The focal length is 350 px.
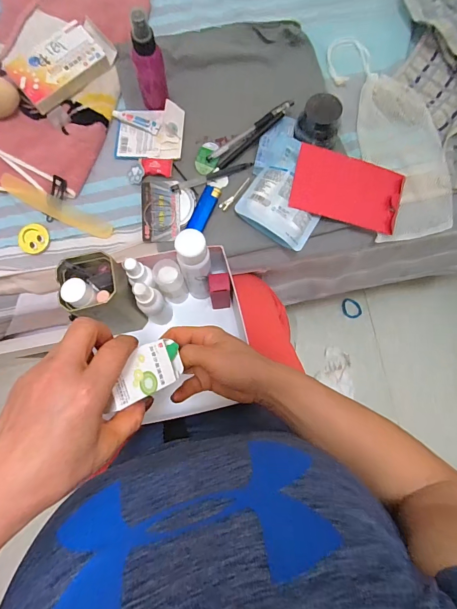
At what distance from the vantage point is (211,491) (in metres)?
0.239

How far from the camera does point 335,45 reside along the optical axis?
20.56 inches

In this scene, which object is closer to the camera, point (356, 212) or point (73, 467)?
point (73, 467)

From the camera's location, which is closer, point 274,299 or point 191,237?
point 191,237

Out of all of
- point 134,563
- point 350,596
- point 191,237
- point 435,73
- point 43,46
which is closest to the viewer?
point 350,596

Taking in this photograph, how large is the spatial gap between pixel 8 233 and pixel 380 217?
52.6cm

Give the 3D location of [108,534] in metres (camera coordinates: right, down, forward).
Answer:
(-0.079, 0.150, 0.226)

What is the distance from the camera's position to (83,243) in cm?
49.4

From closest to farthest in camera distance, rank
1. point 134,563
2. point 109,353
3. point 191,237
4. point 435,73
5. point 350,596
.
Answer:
point 350,596 < point 134,563 < point 109,353 < point 191,237 < point 435,73

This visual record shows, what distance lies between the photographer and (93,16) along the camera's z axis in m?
0.520

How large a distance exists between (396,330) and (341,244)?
52.6 cm

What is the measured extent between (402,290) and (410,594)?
86.6cm

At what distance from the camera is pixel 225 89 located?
522mm

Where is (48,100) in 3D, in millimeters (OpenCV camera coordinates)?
(-248, -280, 474)

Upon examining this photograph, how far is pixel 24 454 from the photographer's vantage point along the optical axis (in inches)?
8.35

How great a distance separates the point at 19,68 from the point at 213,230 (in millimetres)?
344

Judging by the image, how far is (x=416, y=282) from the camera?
92.3cm

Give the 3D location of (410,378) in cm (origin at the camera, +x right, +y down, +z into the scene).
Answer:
(48.8, 19.9, 92.3)

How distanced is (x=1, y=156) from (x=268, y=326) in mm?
453

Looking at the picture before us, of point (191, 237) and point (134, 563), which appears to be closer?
point (134, 563)

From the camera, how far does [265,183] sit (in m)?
0.471

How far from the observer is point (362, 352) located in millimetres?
941

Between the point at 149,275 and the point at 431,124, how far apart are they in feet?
1.498
